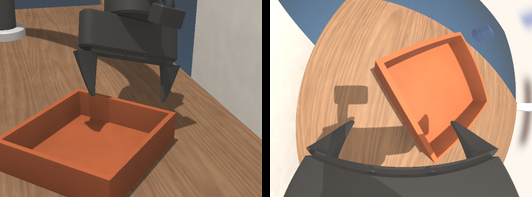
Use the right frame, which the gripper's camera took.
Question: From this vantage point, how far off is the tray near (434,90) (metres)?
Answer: 0.157 m

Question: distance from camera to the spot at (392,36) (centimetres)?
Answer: 14.1 cm

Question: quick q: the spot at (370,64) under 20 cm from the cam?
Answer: yep

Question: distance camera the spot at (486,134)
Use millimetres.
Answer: 219 mm

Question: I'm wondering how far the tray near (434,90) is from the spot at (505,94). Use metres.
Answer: 0.414 m

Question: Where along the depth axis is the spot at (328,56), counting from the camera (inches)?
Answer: 4.5 in

